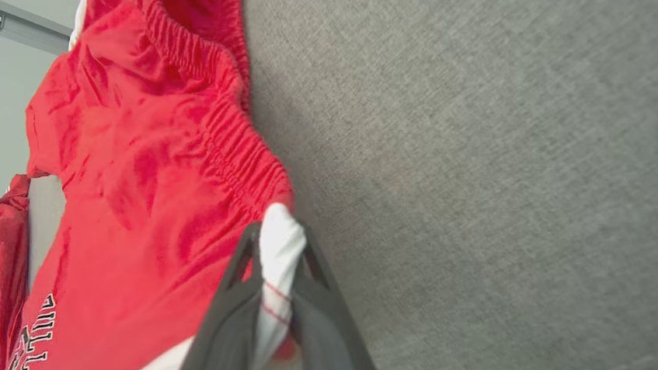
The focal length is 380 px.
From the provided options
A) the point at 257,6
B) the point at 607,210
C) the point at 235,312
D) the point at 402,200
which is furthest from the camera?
the point at 257,6

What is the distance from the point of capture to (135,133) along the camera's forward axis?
168mm

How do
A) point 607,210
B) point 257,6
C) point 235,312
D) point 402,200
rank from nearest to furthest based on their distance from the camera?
point 235,312
point 607,210
point 402,200
point 257,6

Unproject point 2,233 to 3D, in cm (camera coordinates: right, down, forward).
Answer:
(-36.4, 5.4, 37.2)

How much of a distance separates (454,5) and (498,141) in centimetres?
4.1

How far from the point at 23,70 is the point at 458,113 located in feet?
2.83

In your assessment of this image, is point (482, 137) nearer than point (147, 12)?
Yes

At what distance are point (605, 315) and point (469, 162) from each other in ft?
0.16

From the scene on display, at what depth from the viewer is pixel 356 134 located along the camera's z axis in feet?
0.44

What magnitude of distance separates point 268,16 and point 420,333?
134mm

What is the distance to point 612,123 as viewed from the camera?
0.324ft

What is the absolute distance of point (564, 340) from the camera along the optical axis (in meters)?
0.11

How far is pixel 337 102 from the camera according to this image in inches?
5.44

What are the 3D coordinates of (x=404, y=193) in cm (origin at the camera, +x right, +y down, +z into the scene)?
(2.3, 0.3, 12.6)

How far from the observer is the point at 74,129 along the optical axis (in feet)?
0.78

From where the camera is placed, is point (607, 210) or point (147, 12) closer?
point (607, 210)

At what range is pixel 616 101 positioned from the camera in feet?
0.32

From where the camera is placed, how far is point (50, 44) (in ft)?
2.14

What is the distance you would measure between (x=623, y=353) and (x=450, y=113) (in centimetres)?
7.5

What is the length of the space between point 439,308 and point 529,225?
3.6 cm

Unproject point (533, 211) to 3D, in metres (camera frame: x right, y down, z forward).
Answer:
(0.053, 0.007, 0.109)

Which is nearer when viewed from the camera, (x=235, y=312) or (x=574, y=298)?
(x=235, y=312)

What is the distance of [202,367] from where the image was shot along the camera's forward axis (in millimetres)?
60
